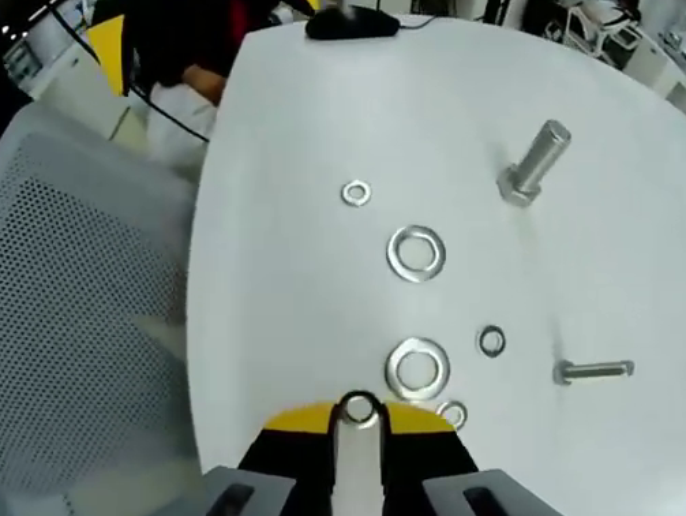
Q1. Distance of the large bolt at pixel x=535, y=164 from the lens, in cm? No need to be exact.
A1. Around 14 cm.

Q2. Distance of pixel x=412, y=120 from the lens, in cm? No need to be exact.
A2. Around 21 cm.

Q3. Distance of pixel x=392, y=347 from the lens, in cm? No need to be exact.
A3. Around 15 cm.

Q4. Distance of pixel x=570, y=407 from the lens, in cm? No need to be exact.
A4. Around 12 cm.

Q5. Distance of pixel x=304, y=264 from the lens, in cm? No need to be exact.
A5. Around 17 cm.

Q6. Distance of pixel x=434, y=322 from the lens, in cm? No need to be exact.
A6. Around 15 cm.

